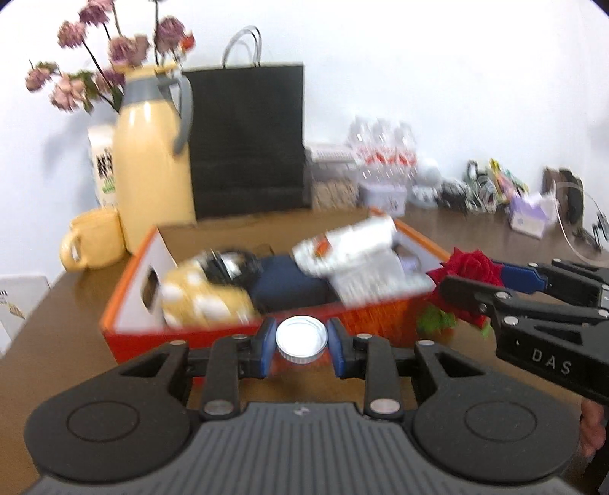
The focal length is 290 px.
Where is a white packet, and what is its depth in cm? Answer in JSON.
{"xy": [353, 248], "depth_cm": 24.9}
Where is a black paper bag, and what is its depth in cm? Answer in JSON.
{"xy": [247, 141], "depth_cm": 53.0}
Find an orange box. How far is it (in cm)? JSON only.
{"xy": [125, 289], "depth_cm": 21.7}
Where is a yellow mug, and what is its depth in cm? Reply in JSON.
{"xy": [95, 244], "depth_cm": 37.3}
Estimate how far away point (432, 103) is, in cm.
66.3
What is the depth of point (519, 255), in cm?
45.3
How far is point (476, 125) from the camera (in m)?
0.71
